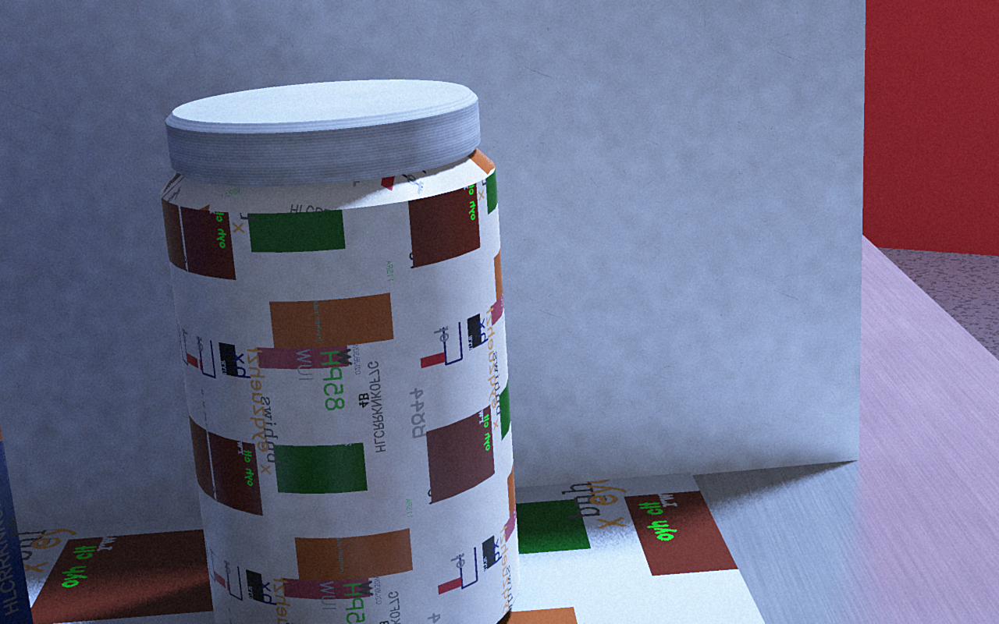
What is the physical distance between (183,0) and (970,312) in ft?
8.52

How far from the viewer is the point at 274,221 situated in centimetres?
32.4

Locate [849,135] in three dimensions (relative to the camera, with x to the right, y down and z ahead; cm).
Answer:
(11.2, -5.7, 45.1)

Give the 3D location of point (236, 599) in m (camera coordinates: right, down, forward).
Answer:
(-0.068, 0.074, 0.364)

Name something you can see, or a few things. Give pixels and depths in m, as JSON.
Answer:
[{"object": "jar", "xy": [344, 352], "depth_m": 0.332}]

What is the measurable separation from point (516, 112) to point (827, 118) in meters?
0.10

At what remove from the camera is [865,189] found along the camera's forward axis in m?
3.31

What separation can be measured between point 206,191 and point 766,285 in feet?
0.67

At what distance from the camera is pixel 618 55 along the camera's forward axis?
43.8 cm

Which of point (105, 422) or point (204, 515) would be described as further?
point (105, 422)

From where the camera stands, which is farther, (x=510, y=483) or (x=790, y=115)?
(x=790, y=115)

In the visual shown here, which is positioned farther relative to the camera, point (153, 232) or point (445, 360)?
point (153, 232)

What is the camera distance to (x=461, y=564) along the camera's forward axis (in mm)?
359

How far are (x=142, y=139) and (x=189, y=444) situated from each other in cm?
10.1

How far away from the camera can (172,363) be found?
0.45 meters

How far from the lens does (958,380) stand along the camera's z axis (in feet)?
1.82

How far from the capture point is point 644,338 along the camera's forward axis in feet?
1.52

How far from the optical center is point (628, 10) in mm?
434
